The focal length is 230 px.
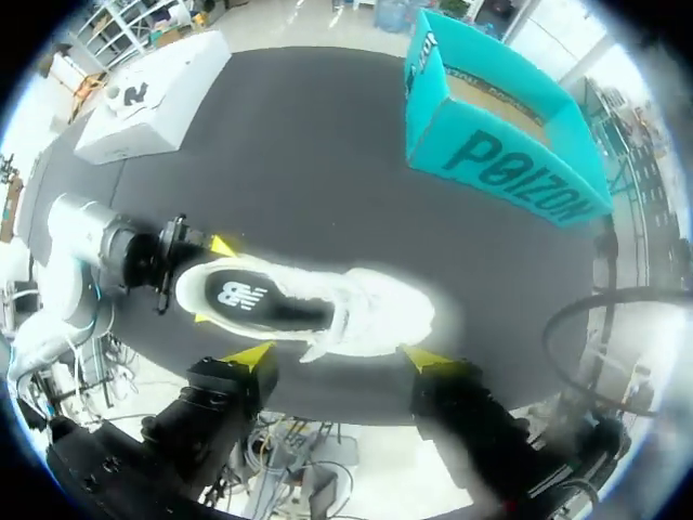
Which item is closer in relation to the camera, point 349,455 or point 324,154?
point 324,154

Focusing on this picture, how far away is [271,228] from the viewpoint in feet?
0.997

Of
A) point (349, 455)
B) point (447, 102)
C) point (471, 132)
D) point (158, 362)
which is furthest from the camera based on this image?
point (349, 455)

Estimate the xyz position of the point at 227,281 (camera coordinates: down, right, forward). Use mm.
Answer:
(22, -132, 250)

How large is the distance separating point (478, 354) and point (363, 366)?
0.193 m

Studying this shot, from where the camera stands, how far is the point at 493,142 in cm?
19.6

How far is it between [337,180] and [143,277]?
0.978 feet

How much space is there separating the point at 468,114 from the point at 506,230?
23.1 cm

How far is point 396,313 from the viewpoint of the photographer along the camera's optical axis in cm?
24.3

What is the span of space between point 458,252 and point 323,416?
0.321 meters

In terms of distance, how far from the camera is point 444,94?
161 mm

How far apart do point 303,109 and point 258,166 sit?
0.412ft

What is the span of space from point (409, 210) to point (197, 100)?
449 millimetres

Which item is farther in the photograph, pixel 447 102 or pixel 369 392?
pixel 369 392

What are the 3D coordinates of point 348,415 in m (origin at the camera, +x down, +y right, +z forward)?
(0.232, 0.014, 0.292)

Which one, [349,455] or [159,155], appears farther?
[349,455]

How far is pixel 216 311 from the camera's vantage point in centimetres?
24.0

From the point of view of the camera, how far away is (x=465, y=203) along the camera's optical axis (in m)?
0.313

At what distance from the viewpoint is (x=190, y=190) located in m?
0.304

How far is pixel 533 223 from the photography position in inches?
12.45

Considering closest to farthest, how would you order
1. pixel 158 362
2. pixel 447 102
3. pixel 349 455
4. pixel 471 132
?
pixel 447 102 < pixel 471 132 < pixel 158 362 < pixel 349 455

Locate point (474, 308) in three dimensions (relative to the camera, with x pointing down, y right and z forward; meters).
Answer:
(0.071, 0.210, 0.305)

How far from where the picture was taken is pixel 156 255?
23.0 centimetres
